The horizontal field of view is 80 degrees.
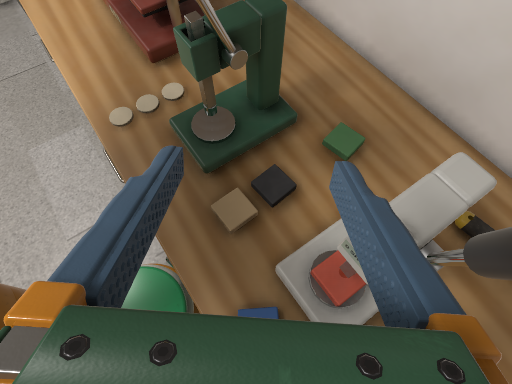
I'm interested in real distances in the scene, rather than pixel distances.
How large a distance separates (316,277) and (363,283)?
66mm

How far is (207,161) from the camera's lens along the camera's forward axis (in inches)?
21.78

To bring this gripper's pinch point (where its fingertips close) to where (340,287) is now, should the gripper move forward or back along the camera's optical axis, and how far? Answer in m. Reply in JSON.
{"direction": "forward", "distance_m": 0.261}

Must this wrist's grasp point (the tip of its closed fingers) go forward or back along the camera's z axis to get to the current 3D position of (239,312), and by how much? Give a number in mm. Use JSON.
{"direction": "forward", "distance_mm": 283}

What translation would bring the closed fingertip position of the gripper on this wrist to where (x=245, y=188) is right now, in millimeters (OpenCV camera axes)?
(-21, 7, 395)

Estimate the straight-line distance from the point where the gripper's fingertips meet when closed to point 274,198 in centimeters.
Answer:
36.8

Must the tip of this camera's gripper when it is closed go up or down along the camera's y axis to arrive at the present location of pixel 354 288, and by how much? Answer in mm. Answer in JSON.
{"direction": "down", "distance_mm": 148}

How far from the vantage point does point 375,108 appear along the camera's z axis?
648mm

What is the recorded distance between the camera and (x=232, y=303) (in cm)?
47.4

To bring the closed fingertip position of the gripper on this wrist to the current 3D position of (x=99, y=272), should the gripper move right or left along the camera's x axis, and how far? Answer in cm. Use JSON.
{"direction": "left", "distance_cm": 4.3}

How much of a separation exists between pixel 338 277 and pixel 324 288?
2.5cm

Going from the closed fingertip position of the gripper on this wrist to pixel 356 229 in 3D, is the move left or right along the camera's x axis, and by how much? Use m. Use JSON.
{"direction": "right", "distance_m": 0.039}

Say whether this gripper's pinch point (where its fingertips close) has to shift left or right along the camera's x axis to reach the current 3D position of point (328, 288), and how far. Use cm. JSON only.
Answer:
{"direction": "right", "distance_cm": 10.0}

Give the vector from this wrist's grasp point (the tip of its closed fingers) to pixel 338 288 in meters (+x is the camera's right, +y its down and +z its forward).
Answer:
(0.114, 0.148, 0.260)

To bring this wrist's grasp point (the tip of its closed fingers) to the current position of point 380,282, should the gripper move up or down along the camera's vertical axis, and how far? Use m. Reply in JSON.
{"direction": "down", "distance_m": 0.043}

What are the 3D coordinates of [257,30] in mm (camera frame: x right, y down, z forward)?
(2, -231, 439)

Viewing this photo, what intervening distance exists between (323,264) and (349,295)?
53 millimetres

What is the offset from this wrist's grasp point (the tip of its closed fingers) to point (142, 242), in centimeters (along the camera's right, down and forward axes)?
(-4.1, 3.1, -6.1)

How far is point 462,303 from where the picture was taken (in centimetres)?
47.4

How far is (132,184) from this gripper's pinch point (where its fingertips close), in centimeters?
6.9
